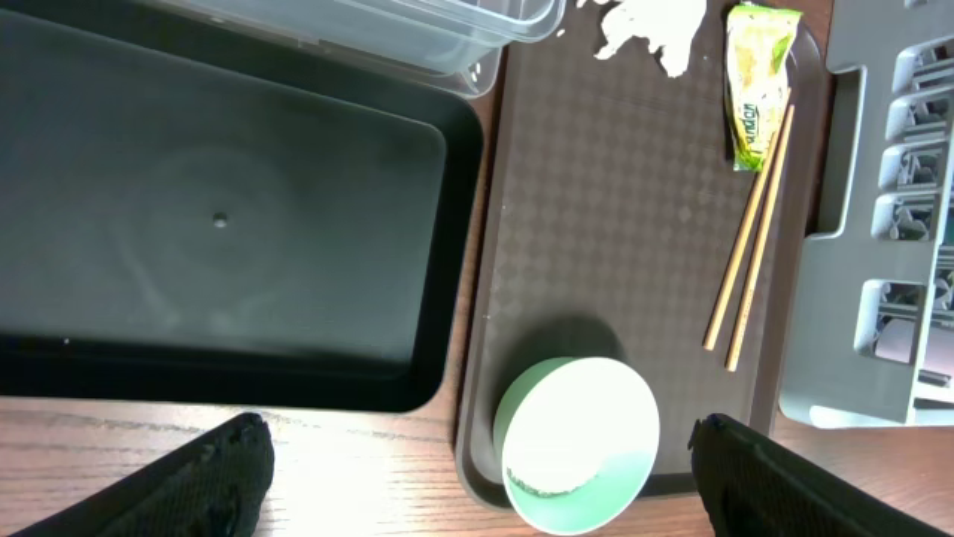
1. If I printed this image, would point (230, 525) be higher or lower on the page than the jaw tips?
Point (230, 525) is lower in the image.
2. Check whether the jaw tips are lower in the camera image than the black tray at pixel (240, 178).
Yes.
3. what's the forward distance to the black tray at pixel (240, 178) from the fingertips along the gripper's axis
Around 7.8 inches to go.
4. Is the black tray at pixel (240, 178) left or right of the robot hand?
For the black tray at pixel (240, 178), it's left.
